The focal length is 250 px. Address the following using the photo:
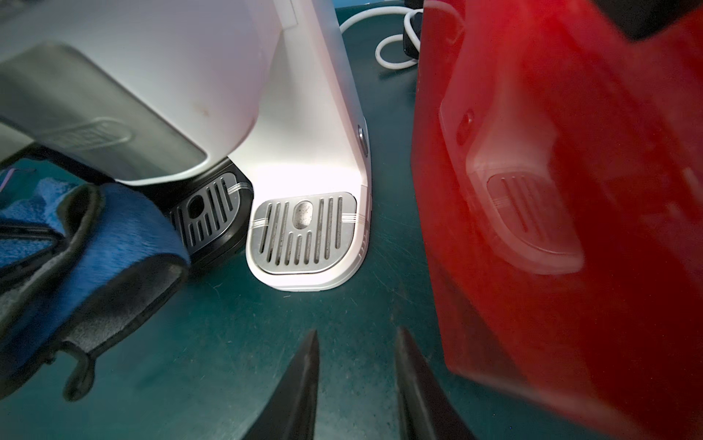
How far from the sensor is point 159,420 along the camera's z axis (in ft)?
0.663

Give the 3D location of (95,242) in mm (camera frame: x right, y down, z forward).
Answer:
(-144, 15, 139)

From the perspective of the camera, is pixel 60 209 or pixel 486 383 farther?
pixel 486 383

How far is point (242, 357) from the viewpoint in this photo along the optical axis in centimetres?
21.0

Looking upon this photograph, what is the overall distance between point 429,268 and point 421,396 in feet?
0.493

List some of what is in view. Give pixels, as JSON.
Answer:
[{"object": "red-and-black machine", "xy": [551, 191]}, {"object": "white cable", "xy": [396, 66]}]

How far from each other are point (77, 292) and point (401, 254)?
212 millimetres

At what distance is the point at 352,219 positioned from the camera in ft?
0.728

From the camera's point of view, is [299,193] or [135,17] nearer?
[135,17]

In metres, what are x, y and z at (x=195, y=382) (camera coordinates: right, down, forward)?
(-0.132, 0.133, 0.209)

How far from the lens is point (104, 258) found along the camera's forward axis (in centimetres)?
13.8

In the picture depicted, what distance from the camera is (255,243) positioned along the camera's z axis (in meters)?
0.233

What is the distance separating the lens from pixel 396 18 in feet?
1.262

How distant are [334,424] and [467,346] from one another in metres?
0.109

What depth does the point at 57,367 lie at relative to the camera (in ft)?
0.801

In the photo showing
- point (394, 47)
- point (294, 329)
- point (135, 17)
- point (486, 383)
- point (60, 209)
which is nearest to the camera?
point (135, 17)

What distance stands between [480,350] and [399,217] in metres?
0.116

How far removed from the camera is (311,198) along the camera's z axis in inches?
9.44
